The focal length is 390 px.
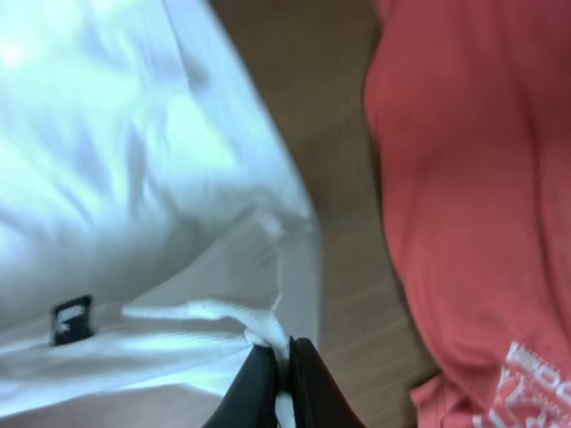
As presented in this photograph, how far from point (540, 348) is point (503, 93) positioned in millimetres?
201

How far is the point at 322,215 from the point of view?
0.30 meters

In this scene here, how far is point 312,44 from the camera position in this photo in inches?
10.99

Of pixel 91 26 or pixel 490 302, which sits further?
pixel 490 302

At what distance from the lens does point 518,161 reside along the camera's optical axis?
0.28m

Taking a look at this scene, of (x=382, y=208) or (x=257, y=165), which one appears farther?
(x=382, y=208)

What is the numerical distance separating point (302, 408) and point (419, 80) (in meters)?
0.27

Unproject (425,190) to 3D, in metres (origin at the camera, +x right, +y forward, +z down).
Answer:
(0.105, 0.288, -0.017)

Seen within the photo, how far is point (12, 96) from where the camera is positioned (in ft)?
0.84

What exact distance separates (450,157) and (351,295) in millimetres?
133

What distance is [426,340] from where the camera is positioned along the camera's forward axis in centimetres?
31.7

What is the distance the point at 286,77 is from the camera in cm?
28.4

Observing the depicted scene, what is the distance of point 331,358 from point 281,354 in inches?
10.54

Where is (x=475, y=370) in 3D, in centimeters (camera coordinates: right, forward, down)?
(15.6, 31.4, 12.9)

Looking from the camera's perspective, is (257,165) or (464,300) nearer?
(257,165)

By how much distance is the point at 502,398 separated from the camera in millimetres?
329

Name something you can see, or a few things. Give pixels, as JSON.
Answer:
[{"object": "small black tag", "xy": [69, 319]}]

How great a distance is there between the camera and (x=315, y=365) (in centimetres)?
7.6
